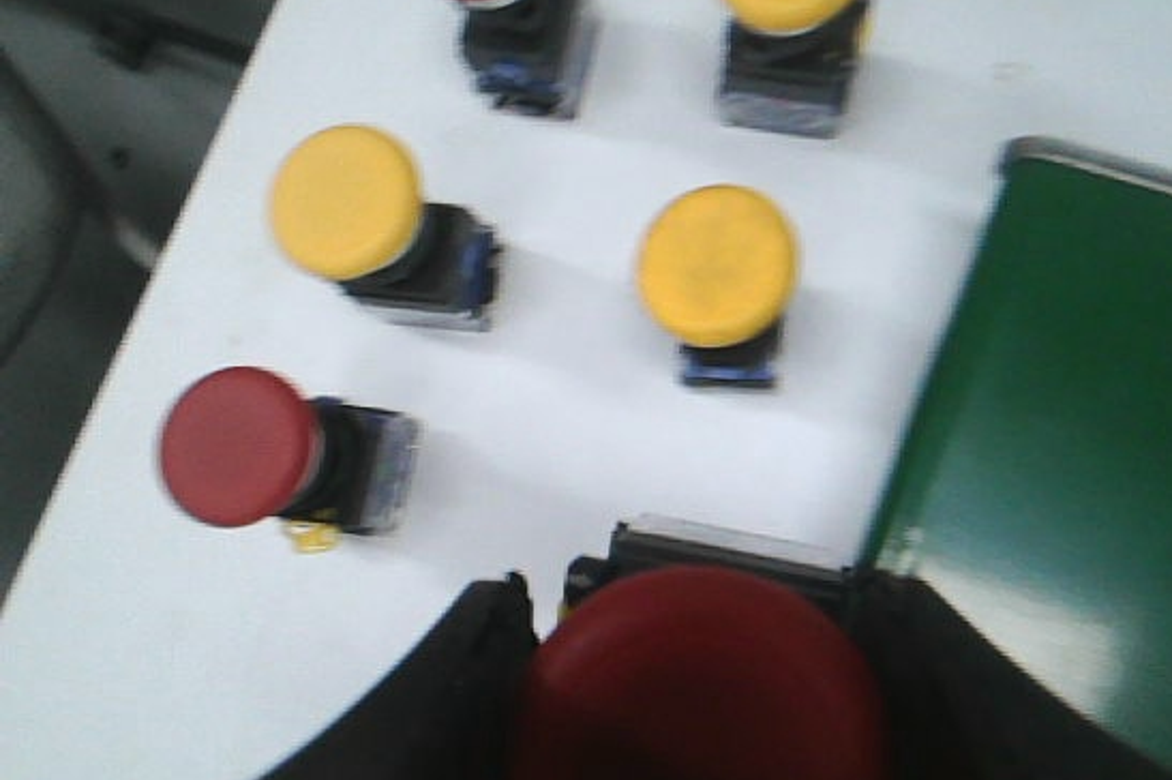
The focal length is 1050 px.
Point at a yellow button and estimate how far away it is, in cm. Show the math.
Position in the image: (346, 193)
Opposite edges: (272, 226), (416, 178)
Apparent span = √((416 − 272)² + (226 − 178)²) = 152 px
Actual span ≈ 3.7 cm
Distance from the camera = focal length × actual span ÷ apparent span = 1050 × 3.7 ÷ 152 = 25.6 cm
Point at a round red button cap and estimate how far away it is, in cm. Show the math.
Position in the image: (697, 766)
Opposite edges: (511, 767), (885, 767)
Apparent span = 885 − 511 = 374 px
Actual span ≈ 3.7 cm
Distance from the camera = focal length × actual span ÷ apparent span = 1050 × 3.7 ÷ 374 = 10.4 cm
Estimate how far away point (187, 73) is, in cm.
119.5
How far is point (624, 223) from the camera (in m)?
0.323
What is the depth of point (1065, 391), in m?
0.231
